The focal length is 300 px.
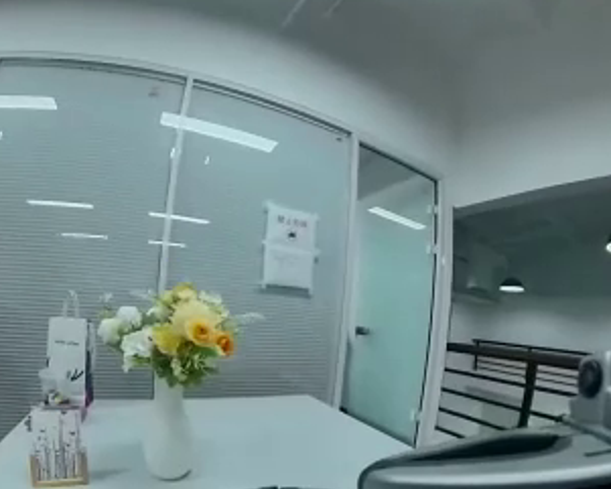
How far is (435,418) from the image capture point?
203.9 centimetres

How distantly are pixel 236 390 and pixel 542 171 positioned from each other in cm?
246.8

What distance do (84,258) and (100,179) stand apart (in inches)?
16.06

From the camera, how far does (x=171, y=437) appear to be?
1.427 ft

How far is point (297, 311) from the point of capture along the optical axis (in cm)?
173.7

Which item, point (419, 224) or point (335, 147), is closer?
point (335, 147)

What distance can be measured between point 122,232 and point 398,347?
2.17m

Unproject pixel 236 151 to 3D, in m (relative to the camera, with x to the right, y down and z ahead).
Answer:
(-0.379, -0.539, 1.752)

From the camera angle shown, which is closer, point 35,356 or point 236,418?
point 236,418

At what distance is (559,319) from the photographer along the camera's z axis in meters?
3.54

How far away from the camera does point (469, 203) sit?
96.74 inches

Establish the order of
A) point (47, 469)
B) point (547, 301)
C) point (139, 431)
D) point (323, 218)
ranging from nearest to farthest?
point (47, 469) < point (139, 431) < point (323, 218) < point (547, 301)

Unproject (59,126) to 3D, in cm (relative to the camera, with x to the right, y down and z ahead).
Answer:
(-122.6, -69.1, 133.8)

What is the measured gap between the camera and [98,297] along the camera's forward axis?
4.167ft

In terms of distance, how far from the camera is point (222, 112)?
1.76m

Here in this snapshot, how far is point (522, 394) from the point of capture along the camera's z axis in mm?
1873

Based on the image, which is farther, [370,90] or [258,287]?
[370,90]

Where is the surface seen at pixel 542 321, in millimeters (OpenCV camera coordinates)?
(3379, 881, 3709)

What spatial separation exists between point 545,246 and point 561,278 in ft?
1.70

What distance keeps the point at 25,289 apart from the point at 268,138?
5.059ft

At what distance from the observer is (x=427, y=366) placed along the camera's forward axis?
216.4 cm

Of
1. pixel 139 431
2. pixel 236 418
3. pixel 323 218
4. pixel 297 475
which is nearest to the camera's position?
pixel 297 475

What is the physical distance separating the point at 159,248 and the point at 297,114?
120.9cm
